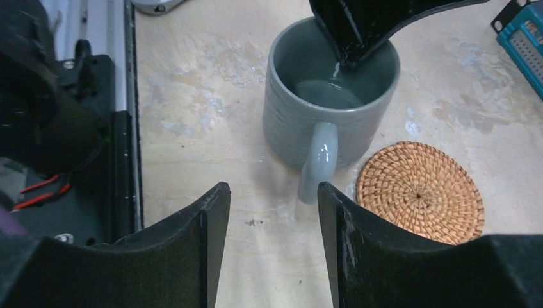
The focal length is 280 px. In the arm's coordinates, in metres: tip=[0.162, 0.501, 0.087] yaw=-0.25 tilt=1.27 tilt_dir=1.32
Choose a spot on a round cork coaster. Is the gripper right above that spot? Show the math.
Round cork coaster: pixel (417, 189)
Spot straight below the gripper: (274, 216)
Gap right in the picture ≈ 0.124 m
Gap up in the picture ≈ 0.022 m
Picture right, in the arm's axes = (cos(yaw), sin(yaw)) = (cos(-0.25), sin(-0.25)) = (0.969, -0.247)
Picture up, in the arm's axes = (-sin(yaw), cos(yaw)) = (0.247, 0.969)
Move = gap right · picture right + gap up · picture up = 0.124 · (0.969, -0.247) + 0.022 · (0.247, 0.969) = (0.126, -0.009) m
New position = tip + move = (0.162, 0.501) + (0.126, -0.009) = (0.288, 0.492) m
Length of the move = √(0.126² + (-0.009)²) = 0.126 m
Lined up (within 0.02 m)? 0.126 ≥ 0.02, so no
